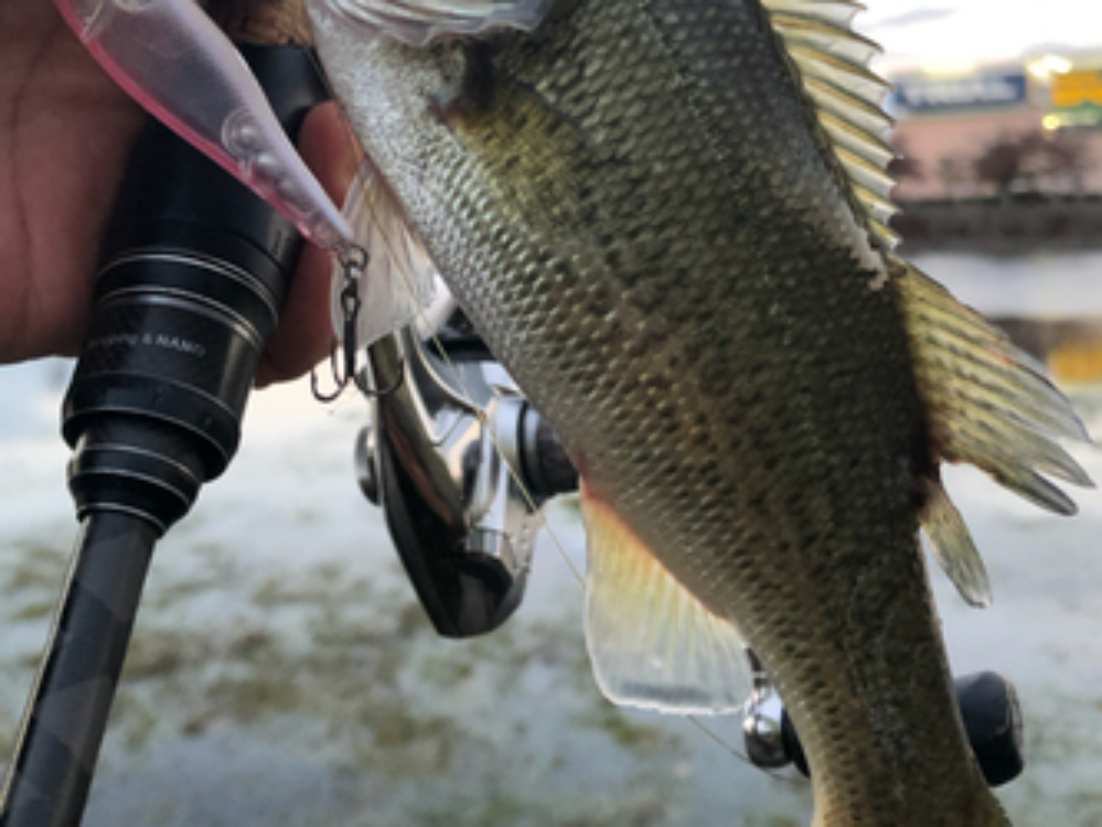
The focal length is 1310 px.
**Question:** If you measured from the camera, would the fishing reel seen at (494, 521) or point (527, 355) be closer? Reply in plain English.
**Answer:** Point (527, 355).

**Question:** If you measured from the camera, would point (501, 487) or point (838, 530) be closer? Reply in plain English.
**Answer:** Point (838, 530).

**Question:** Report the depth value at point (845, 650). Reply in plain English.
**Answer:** About 12.1 cm.

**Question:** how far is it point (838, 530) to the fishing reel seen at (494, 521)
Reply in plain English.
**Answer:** approx 7.6 cm

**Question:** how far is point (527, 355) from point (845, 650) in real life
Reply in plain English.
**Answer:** About 4.0 cm, straight-line.

